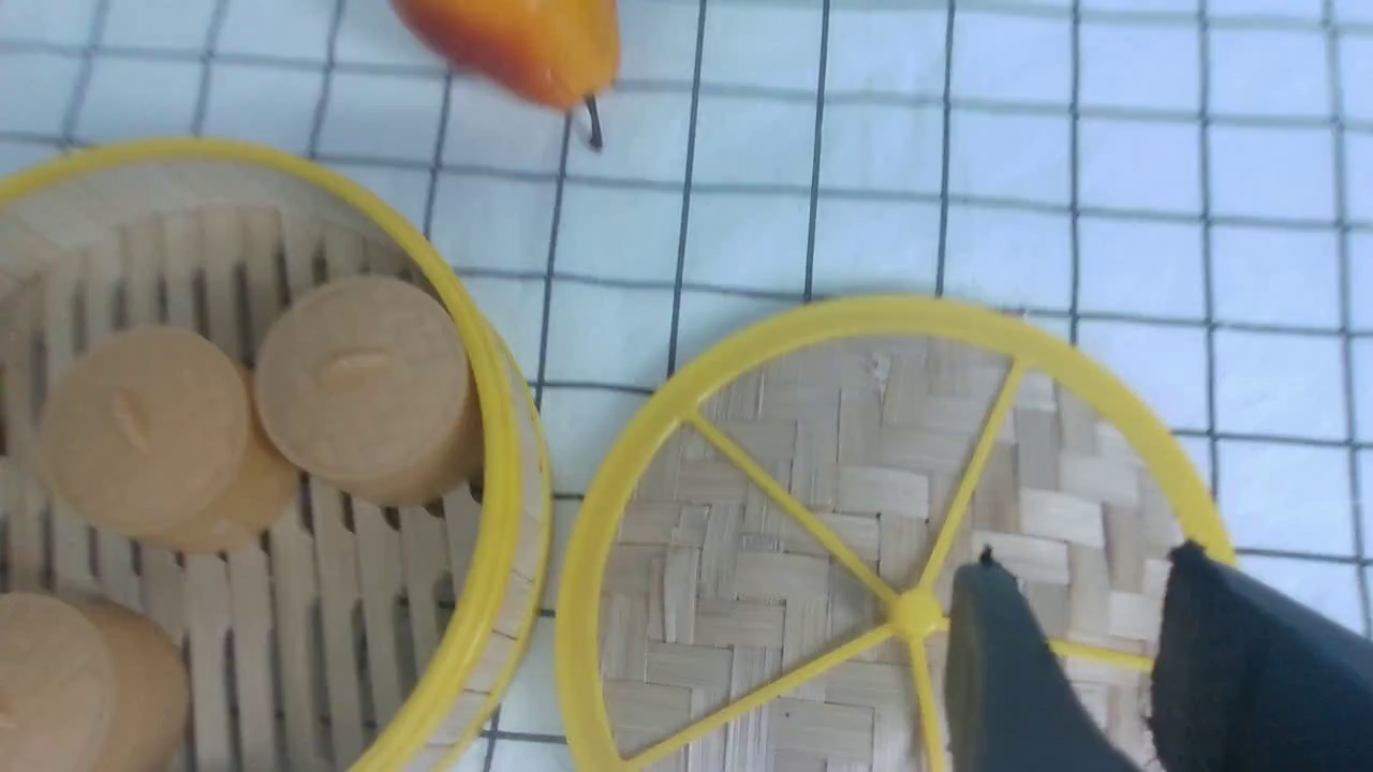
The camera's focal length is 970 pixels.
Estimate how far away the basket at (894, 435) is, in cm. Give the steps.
Actual size ≈ 22.1 cm
Opposite edges: (573, 534), (1225, 534)
Apparent size = 1225 − 573 = 652 px
Depth = focal length × actual size ÷ apparent size = 970 × 22.1 ÷ 652 = 32.9 cm
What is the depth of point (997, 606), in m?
0.10
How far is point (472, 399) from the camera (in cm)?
30.1
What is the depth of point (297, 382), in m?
0.30
